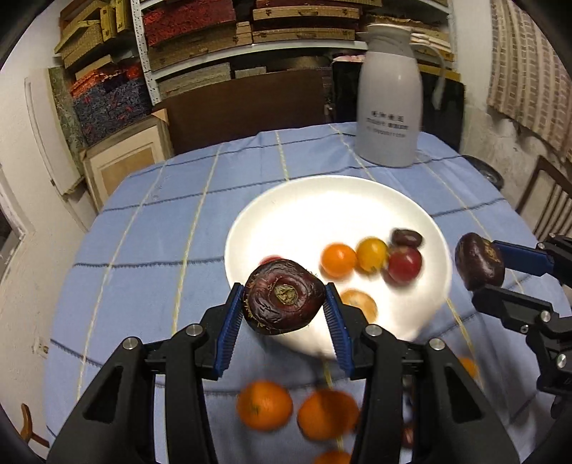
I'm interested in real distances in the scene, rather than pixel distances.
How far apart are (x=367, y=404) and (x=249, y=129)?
3.832 feet

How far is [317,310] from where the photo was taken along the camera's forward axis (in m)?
0.11

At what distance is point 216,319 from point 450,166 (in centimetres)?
52.8

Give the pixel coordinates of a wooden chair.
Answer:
(547, 203)

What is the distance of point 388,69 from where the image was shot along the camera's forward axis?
0.896 feet

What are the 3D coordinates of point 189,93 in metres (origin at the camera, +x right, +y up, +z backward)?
(-0.469, 0.707, -0.864)

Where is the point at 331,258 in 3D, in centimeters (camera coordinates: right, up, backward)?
(4.8, -2.4, -21.3)

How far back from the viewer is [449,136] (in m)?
1.08

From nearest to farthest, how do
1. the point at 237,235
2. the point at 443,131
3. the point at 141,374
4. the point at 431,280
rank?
the point at 141,374 < the point at 431,280 < the point at 237,235 < the point at 443,131

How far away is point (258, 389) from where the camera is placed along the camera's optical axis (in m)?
0.14

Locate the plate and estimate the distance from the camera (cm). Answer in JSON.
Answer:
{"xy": [304, 211], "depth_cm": 30.6}

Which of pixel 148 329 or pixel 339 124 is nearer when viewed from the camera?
pixel 148 329

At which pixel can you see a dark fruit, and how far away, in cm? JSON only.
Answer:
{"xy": [284, 297], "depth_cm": 10.5}

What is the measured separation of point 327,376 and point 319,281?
0.11 m

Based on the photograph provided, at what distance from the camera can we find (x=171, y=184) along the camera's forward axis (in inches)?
17.11

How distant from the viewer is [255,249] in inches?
10.21

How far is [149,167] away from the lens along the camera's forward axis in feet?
1.76

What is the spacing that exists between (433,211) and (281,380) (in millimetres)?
322

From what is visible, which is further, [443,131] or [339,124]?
[443,131]

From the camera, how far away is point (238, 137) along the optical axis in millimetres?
1051
